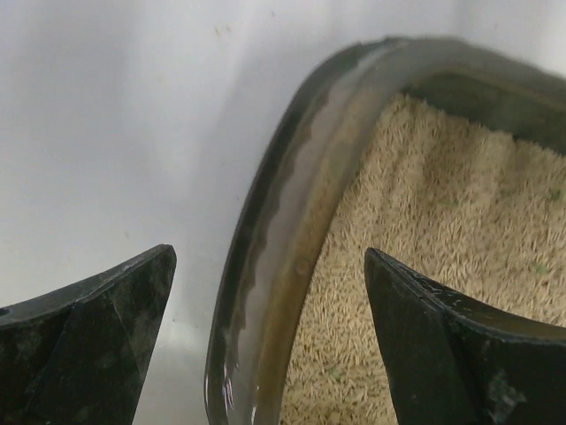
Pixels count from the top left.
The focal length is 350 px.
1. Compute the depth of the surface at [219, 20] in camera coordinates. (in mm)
243mm.
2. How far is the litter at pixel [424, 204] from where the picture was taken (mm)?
231mm.
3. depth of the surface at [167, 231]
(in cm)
24.4cm.
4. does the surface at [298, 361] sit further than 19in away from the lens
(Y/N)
N.
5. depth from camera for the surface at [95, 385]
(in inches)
3.5in.
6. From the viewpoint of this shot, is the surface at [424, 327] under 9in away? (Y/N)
Y.
